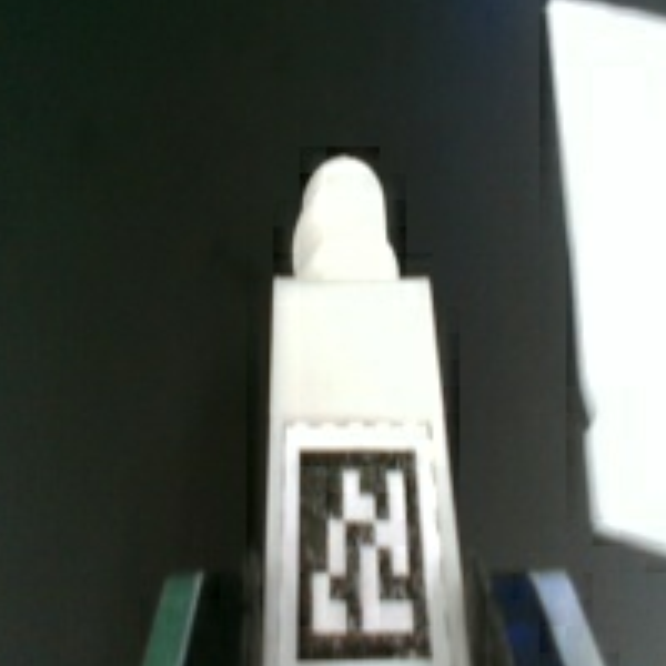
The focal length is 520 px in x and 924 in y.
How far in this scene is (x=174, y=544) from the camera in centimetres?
13.4

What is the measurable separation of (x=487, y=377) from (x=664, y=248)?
2.77 inches

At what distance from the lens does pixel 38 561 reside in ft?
0.429

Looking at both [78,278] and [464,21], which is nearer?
[78,278]

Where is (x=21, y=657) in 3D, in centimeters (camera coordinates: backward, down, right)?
(-12.3, 4.2, -7.2)

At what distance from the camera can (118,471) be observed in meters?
0.139

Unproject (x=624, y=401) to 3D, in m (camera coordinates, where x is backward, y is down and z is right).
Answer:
(-0.154, 0.011, 0.085)

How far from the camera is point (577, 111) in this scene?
0.194 meters

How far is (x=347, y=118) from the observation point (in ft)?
0.618

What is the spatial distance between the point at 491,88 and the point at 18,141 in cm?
16.7

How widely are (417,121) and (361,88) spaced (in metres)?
0.022

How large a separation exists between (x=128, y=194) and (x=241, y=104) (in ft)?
0.142

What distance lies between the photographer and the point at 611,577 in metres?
0.136

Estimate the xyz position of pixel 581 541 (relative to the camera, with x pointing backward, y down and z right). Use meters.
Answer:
(-0.139, 0.031, 0.065)

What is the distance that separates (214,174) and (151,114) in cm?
2.9

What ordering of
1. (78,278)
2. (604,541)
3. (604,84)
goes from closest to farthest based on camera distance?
(604,541), (78,278), (604,84)

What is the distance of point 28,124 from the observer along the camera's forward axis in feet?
0.592

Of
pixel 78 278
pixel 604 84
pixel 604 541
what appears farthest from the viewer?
pixel 604 84

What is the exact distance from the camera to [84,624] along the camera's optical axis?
0.126 metres

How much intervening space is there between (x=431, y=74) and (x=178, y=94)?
93mm

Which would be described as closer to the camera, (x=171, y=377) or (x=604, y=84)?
(x=171, y=377)

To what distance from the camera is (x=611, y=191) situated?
18.1 centimetres
